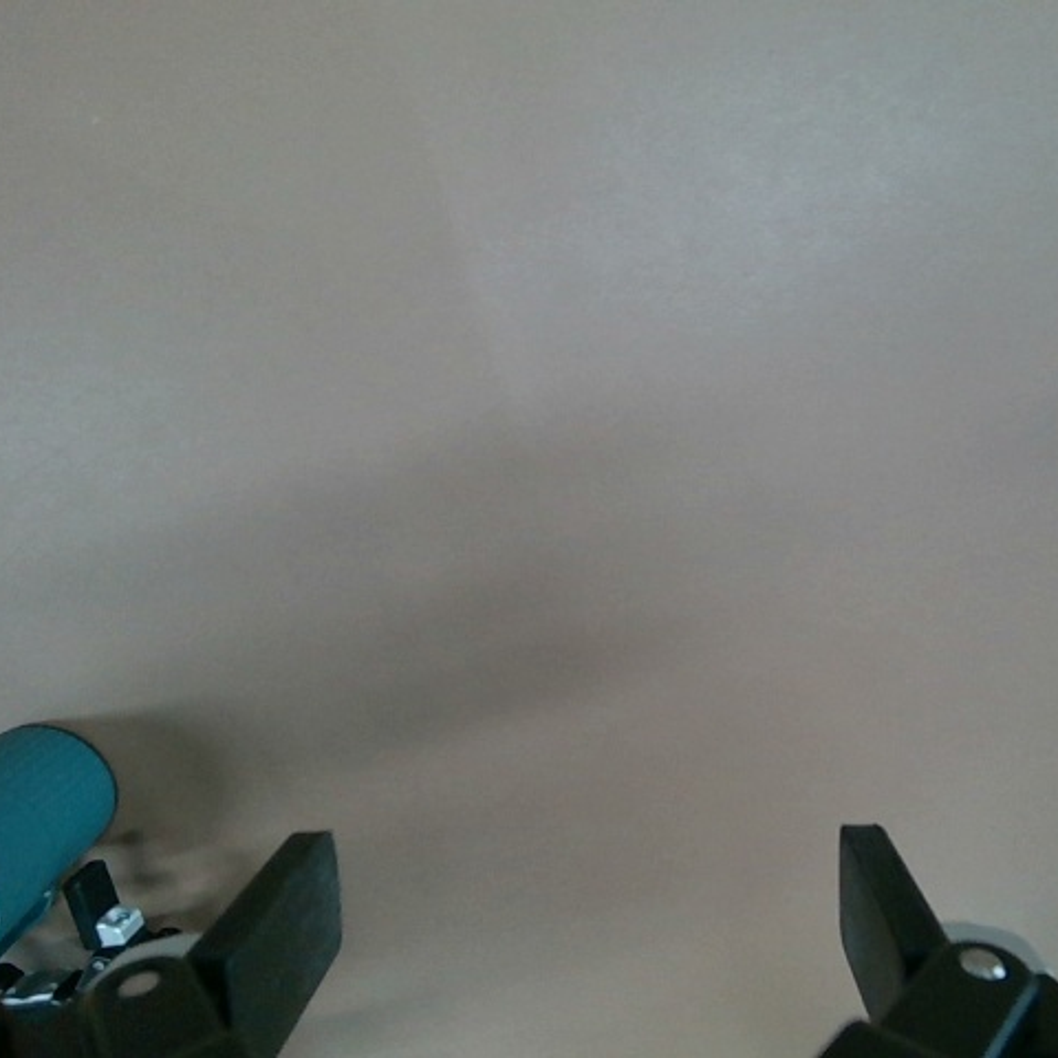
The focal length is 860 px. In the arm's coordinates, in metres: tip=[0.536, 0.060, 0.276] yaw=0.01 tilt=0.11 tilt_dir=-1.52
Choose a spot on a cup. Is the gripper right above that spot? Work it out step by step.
Cup: at (3, 851)
Spot straight below the gripper: (616, 528)
Offset right in the image ≈ -0.278 m
Offset up in the image ≈ -0.128 m
Image right, in the arm's axes = (cos(yaw), sin(yaw)) = (cos(0.01), sin(0.01)) = (1.000, 0.010)
Image up, in the arm's axes = (-sin(yaw), cos(yaw)) = (-0.010, 1.000)
Move = offset right * image right + offset up * image up = -0.278 * (1.000, 0.010) + (-0.128) * (-0.010, 1.000) = (-0.277, -0.131) m
Goal = tip + move = (0.536, 0.060) + (-0.277, -0.131) = (0.259, -0.071) m
Length of the move = sqrt((-0.277)^2 + (-0.131)^2) = 0.306 m
Lined up (within 0.02 m)? 0.306 >= 0.02, so no
